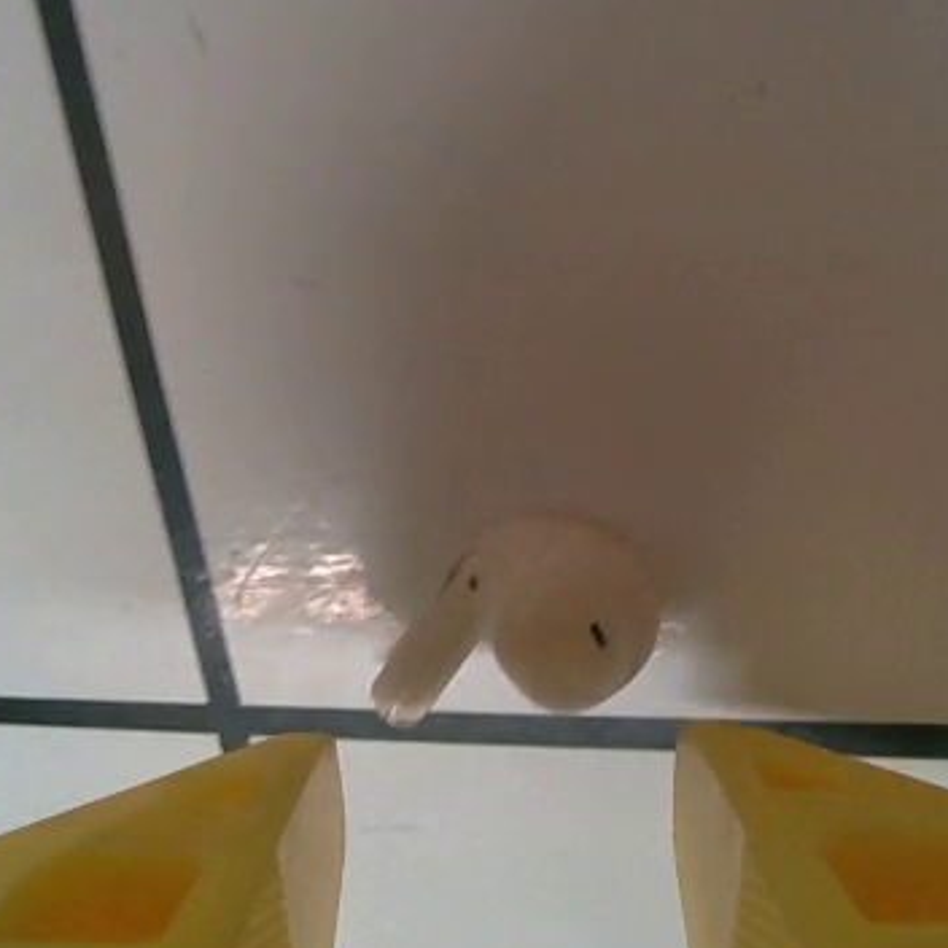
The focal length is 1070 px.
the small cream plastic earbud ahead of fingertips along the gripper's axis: 10 millimeters
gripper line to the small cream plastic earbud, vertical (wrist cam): Up 14 millimeters
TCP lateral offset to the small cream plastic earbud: Right 4 millimeters
